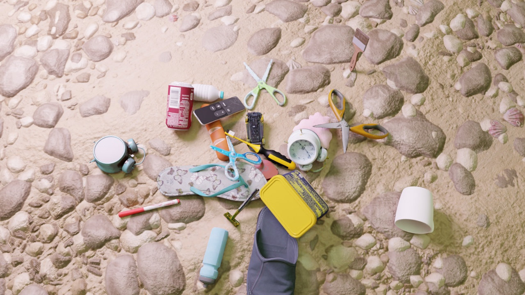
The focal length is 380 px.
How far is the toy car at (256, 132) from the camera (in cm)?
96.6
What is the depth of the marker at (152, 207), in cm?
88.9
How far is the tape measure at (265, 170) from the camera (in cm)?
93.5
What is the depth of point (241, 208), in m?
0.861
